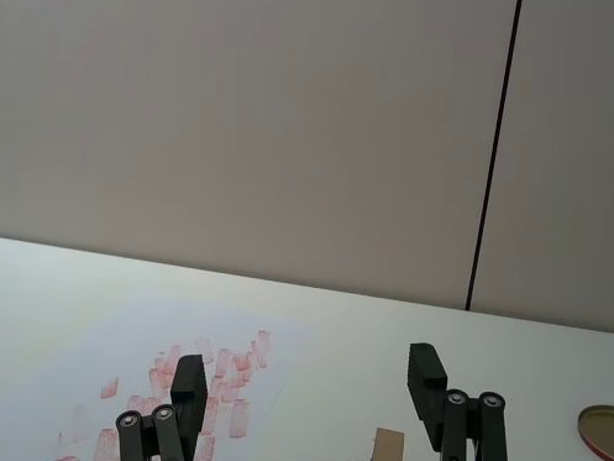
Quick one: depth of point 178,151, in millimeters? 557 millimeters.
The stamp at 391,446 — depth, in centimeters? 30.4 centimeters.
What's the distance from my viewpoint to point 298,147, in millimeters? 514 millimeters.
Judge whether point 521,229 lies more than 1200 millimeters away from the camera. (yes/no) No.
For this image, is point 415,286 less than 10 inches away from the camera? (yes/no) No.
